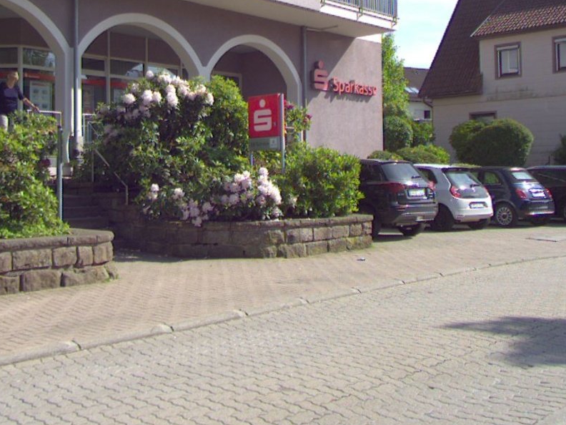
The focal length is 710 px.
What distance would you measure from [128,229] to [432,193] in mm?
6343

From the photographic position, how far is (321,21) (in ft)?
66.9

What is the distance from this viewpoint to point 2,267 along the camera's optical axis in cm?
735

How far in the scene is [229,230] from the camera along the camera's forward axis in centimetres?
1094

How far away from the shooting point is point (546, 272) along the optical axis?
11010mm

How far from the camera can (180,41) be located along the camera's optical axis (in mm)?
17137

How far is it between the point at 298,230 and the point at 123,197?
310cm

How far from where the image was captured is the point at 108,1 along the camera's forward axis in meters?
15.4

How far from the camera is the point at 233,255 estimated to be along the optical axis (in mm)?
10944

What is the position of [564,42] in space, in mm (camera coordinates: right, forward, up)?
(11903, 32292, 7088)

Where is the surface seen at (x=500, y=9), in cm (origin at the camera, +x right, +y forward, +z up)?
(948, 3280, 869)

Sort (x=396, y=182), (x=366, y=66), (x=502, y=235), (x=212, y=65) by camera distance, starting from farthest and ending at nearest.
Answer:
(x=366, y=66) → (x=212, y=65) → (x=502, y=235) → (x=396, y=182)

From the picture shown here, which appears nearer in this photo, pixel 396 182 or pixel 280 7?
pixel 396 182

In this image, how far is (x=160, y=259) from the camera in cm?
1058

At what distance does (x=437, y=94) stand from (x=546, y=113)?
16.4 ft

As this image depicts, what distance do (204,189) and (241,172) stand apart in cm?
105

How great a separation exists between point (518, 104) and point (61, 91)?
21661 mm

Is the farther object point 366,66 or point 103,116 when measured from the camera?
point 366,66

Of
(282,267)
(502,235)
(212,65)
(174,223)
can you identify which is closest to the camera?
(282,267)

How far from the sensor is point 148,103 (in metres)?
11.3

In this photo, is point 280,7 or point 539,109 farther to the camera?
point 539,109

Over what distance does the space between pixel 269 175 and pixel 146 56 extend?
9092mm

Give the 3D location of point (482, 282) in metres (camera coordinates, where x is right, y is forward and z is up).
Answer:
(2.55, 9.94, -0.85)
